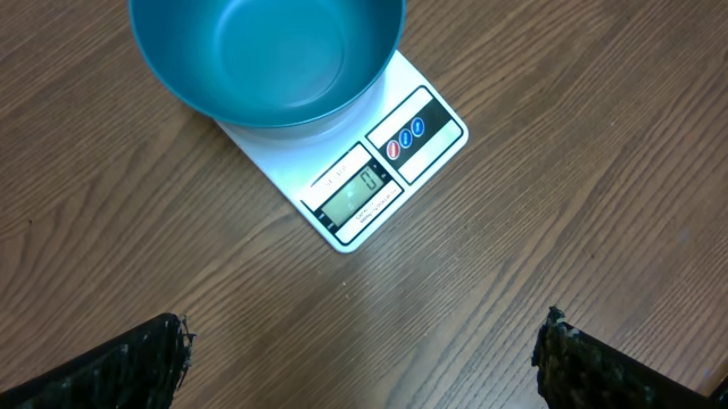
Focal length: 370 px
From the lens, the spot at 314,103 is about 28.0cm away.
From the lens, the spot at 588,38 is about 35.0cm away.
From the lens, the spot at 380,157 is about 30.3cm away.
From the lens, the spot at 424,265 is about 31.5cm away.
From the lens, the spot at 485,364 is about 30.9cm away.
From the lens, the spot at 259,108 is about 27.9cm away.
